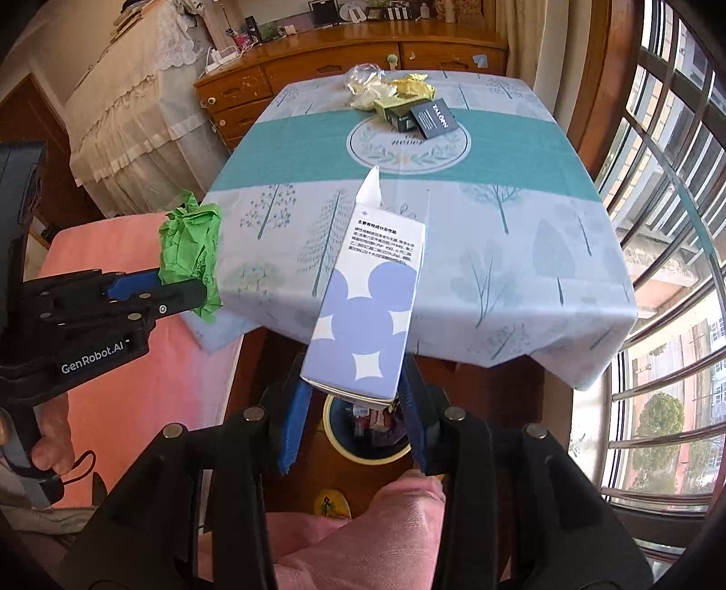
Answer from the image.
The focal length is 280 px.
Relative to the purple carton seen at 365,327, how far back does the point at 491,120 sit? Measure in millimeters. Number only. Answer: 287
Let me check the distance from the purple carton seen at 365,327 to the point at 382,238. Measure in millimeters. Number only. Answer: 40
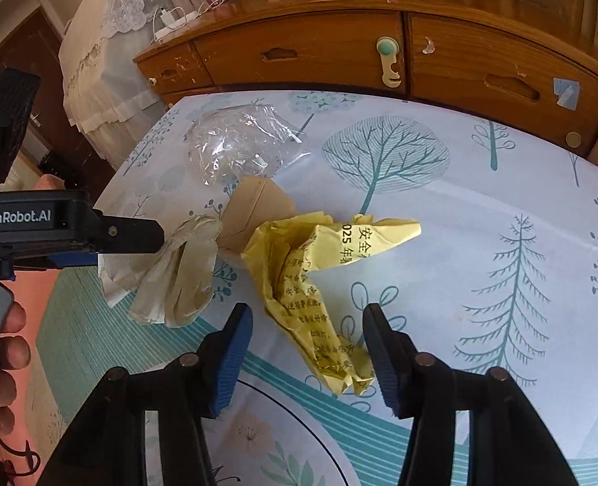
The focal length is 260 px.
Relative to the crumpled yellow paper seen at 295,283, how far back does the worktop seen at 507,191 sit? Measure in millimeters. Number only. Answer: 23
Let me check the distance from the point at 259,310 to the crumpled yellow paper seen at 295,283. Measure in millimeters. Number only. Answer: 49
